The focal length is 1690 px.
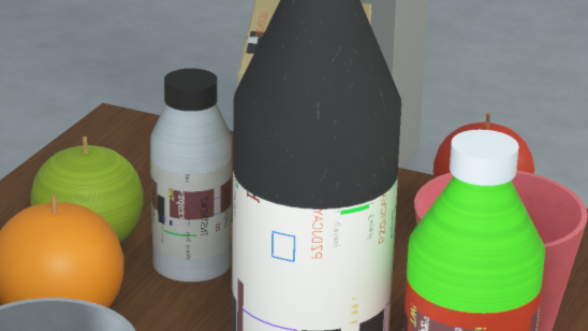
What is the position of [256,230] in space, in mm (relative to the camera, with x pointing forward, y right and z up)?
(763, -17, -29)

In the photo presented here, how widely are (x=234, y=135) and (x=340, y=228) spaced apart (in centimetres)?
6.4

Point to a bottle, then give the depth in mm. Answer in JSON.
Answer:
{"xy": [191, 180], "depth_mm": 949}

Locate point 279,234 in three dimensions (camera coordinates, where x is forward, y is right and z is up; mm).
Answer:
(756, -6, -31)

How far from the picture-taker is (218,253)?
0.978m

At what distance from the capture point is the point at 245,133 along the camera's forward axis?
2.458 feet

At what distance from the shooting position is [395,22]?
235.3 centimetres

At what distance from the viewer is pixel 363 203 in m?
0.752

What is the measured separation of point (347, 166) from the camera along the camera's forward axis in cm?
73.9

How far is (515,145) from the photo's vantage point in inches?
29.87

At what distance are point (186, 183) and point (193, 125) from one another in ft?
0.111

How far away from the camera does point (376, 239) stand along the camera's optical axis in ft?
2.517

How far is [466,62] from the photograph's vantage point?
113.41 inches
